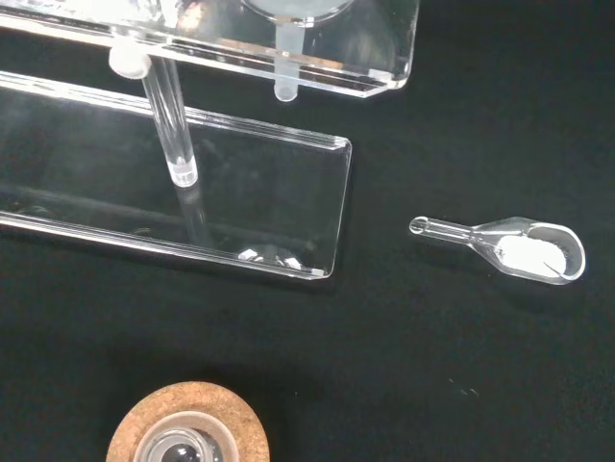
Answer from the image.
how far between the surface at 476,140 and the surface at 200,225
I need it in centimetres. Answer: It comes to 19.0 centimetres.
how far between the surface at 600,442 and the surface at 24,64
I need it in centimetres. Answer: It comes to 41.6 centimetres.
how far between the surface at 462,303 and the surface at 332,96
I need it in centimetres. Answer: It comes to 16.0 centimetres.
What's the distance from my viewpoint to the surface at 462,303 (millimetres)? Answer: Approximately 353 millimetres.
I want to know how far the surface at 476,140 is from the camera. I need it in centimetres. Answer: Close to 39.4 centimetres.
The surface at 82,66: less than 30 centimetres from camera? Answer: No.
